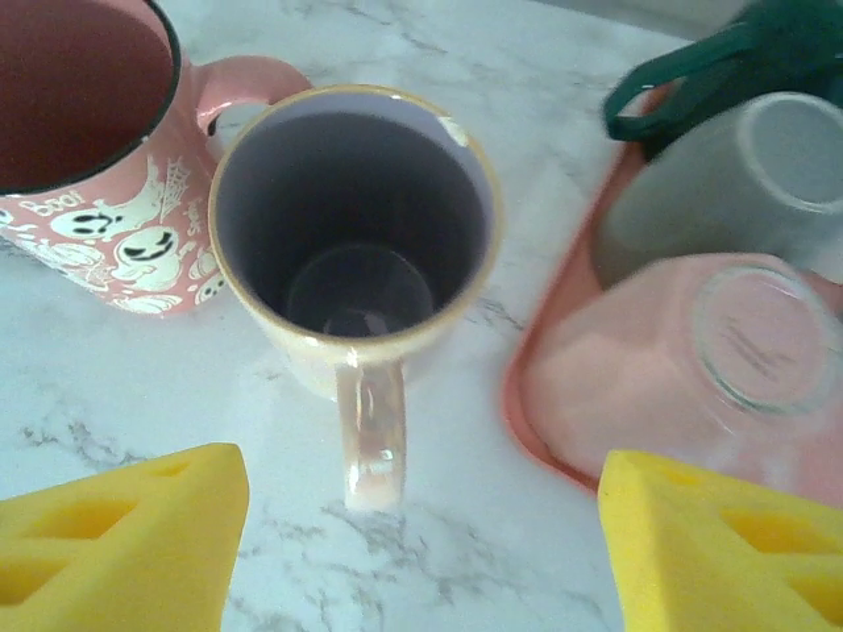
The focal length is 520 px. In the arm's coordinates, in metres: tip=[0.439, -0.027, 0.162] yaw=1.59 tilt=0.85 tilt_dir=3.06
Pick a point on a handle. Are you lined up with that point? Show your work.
Handle: pixel (370, 391)
Going straight down, the gripper lands at: (399, 479)
Gap right in the image ≈ -0.011 m
Gap up in the image ≈ 0.024 m
Image right, in the arm's axes = (cos(yaw), sin(yaw)) = (cos(1.59), sin(1.59)) = (-0.019, 1.000)
Image up, in the arm's axes = (-sin(yaw), cos(yaw)) = (-1.000, -0.019)
Move = gap right × image right + gap up × image up = -0.011 × (-0.019, 1.000) + 0.024 × (-1.000, -0.019) = (-0.024, -0.011) m
Target = tip + move = (0.439, -0.027) + (-0.024, -0.011) = (0.415, -0.038) m
Length of the move = √((-0.024)² + (-0.011)²) = 0.026 m
Lined up (within 0.02 m)? 0.026 ≥ 0.02, so no
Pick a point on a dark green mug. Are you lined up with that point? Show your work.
Dark green mug: pixel (780, 45)
Going straight down, the gripper lands at: (399, 479)
Gap right in the image ≈ 0.155 m
Gap up in the image ≈ 0.177 m
Image right, in the arm's axes = (cos(yaw), sin(yaw)) = (cos(1.59), sin(1.59)) = (-0.019, 1.000)
Image up, in the arm's axes = (-sin(yaw), cos(yaw)) = (-1.000, -0.019)
Move = gap right × image right + gap up × image up = 0.155 × (-0.019, 1.000) + 0.177 × (-1.000, -0.019) = (-0.180, 0.152) m
Target = tip + move = (0.439, -0.027) + (-0.180, 0.152) = (0.259, 0.125) m
Length of the move = √((-0.180)² + 0.152²) = 0.236 m
Lined up (within 0.02 m)? 0.236 ≥ 0.02, so no
